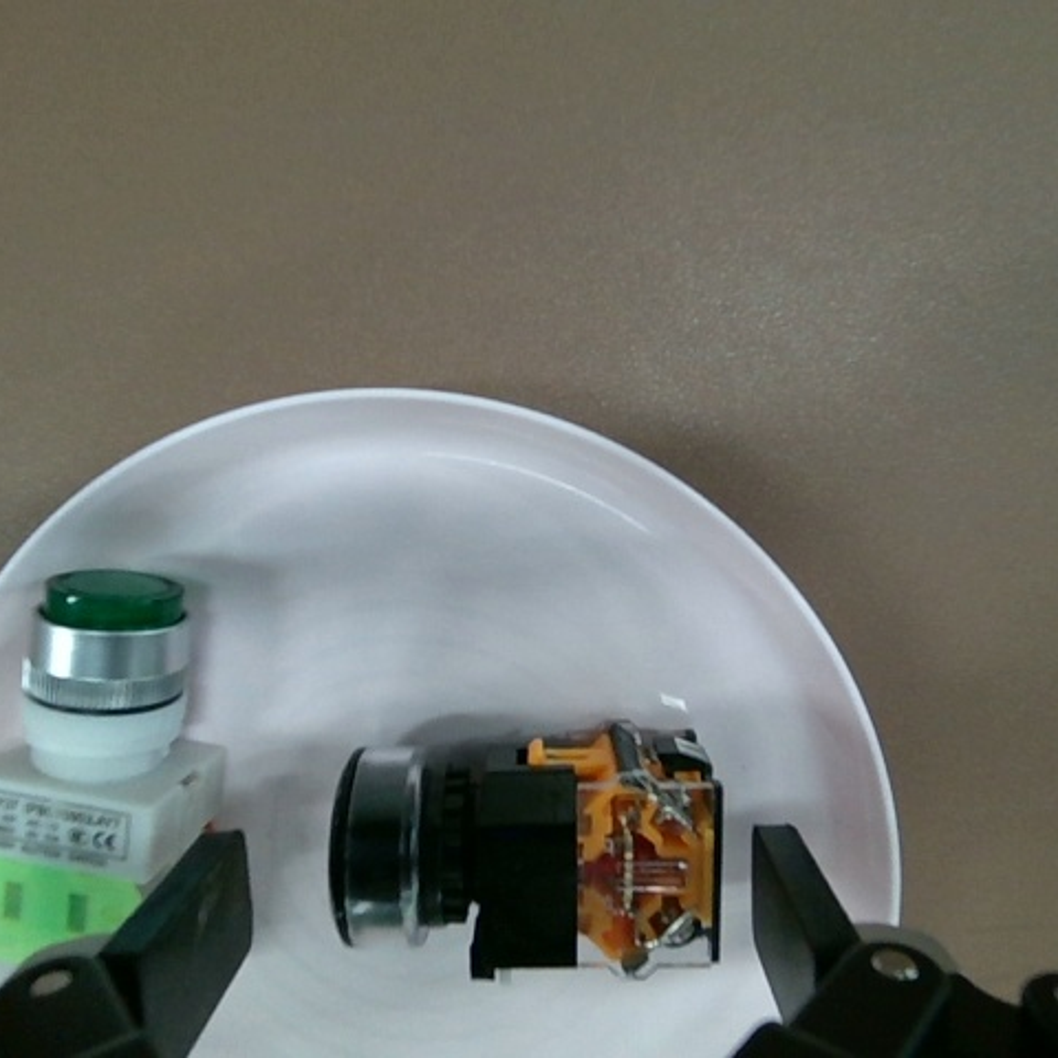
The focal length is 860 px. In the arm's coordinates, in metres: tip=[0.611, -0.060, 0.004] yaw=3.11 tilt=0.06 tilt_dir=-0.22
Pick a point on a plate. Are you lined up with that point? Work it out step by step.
Plate: at (411, 563)
Where the gripper would land: (499, 842)
Gap right in the image ≈ -0.018 m
Gap up in the image ≈ 0.053 m
Image right, in the arm's axes = (cos(yaw), sin(yaw)) = (cos(3.11), sin(3.11)) = (-1.000, 0.032)
Image up, in the arm's axes = (-sin(yaw), cos(yaw)) = (-0.032, -1.000)
Move = gap right * image right + gap up * image up = -0.018 * (-1.000, 0.032) + 0.053 * (-0.032, -1.000) = (0.016, -0.054) m
New position = tip + move = (0.611, -0.060) + (0.016, -0.054) = (0.627, -0.114) m
Distance to move = sqrt(0.016^2 + (-0.054)^2) = 0.056 m
Lined up (within 0.02 m)? 0.056 >= 0.02, so no
